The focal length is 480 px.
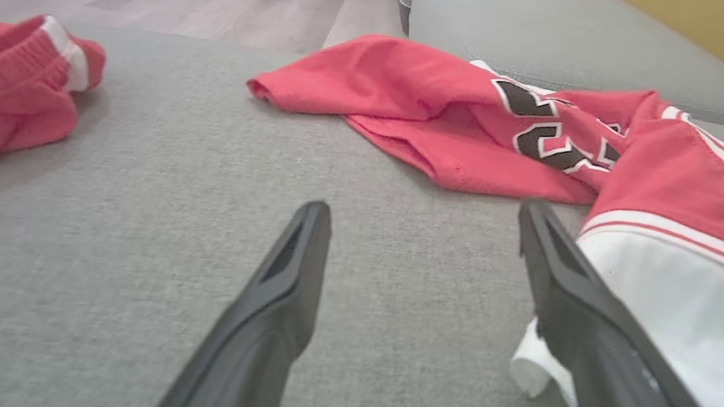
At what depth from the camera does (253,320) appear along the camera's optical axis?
0.252ft

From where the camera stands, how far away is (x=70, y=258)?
7.88 inches

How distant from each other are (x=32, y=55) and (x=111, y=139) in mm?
53

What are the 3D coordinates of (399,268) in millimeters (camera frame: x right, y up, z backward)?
(17, -28, -212)

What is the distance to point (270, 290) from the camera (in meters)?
0.08

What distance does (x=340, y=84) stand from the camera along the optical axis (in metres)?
0.32

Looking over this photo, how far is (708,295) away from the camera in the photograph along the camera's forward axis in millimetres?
188

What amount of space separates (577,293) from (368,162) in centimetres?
20.3

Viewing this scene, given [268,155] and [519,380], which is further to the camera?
[268,155]

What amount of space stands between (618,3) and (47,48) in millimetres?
1172

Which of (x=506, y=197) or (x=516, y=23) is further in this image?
(x=516, y=23)

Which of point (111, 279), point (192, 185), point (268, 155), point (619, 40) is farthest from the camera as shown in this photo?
point (619, 40)

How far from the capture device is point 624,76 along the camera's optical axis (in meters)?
0.61

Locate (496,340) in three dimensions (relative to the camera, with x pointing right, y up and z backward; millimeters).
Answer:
(53, -54, -187)

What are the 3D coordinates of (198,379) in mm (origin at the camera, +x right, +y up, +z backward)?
(-22, -23, -68)

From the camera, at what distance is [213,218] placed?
22.5 cm

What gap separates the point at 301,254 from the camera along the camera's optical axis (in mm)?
88

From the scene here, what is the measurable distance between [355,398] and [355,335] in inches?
0.96

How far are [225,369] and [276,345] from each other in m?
0.01

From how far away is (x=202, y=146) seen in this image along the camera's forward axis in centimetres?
27.0

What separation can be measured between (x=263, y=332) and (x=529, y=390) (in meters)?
0.13

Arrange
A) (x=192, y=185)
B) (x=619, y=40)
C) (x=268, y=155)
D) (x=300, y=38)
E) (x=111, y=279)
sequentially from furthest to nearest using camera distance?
(x=300, y=38)
(x=619, y=40)
(x=268, y=155)
(x=192, y=185)
(x=111, y=279)
